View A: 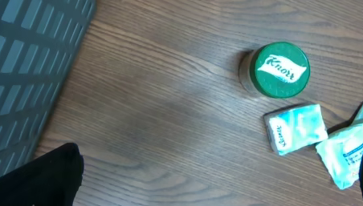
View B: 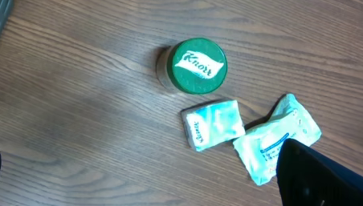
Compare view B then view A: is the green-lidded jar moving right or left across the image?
Right.
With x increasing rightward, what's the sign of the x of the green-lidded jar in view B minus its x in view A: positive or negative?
Negative.
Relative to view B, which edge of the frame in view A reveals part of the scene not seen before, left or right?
Left.
